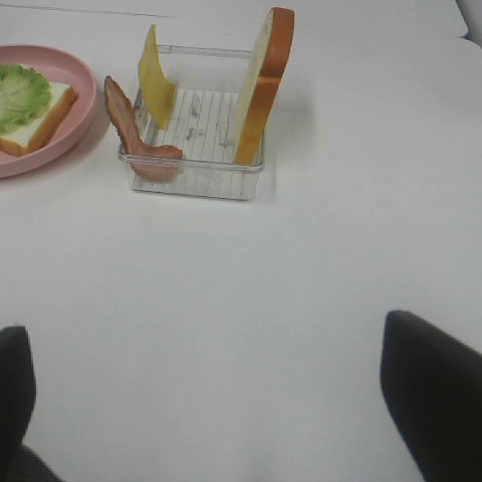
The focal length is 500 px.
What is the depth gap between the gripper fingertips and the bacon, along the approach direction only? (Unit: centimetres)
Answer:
35.6 cm
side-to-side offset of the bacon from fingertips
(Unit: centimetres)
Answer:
left by 6.3 cm
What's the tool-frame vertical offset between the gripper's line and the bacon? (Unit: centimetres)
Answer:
up by 0.5 cm
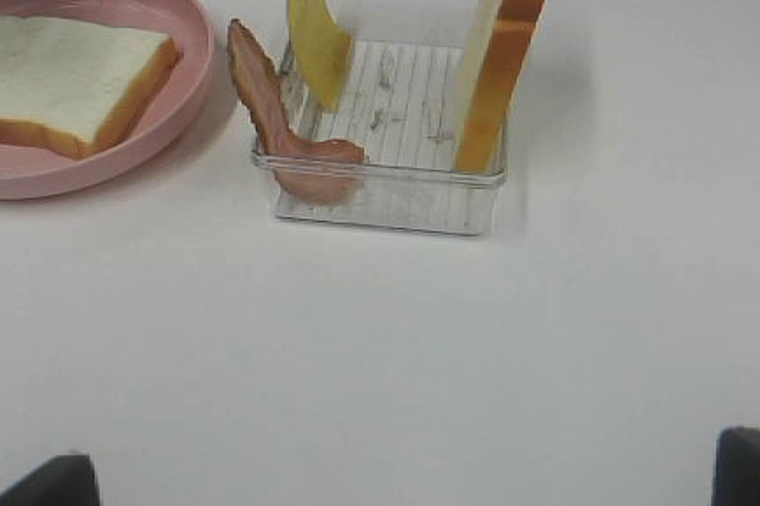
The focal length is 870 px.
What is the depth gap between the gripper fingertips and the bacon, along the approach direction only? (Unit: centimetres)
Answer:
35.6 cm
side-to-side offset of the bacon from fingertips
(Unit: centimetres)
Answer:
left by 6.3 cm
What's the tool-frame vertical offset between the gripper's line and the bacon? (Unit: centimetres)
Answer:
up by 0.5 cm
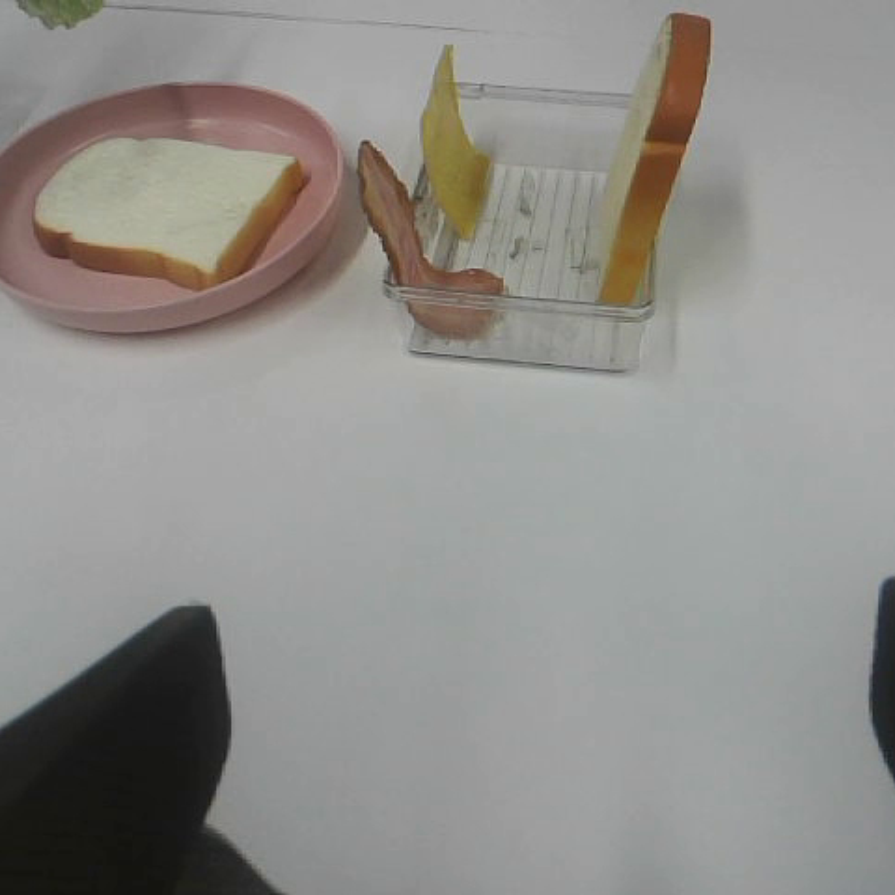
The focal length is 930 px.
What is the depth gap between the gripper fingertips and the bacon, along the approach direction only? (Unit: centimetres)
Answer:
35.6 cm
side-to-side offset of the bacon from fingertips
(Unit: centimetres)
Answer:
left by 6.3 cm
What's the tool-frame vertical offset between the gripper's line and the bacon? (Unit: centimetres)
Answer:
up by 0.5 cm
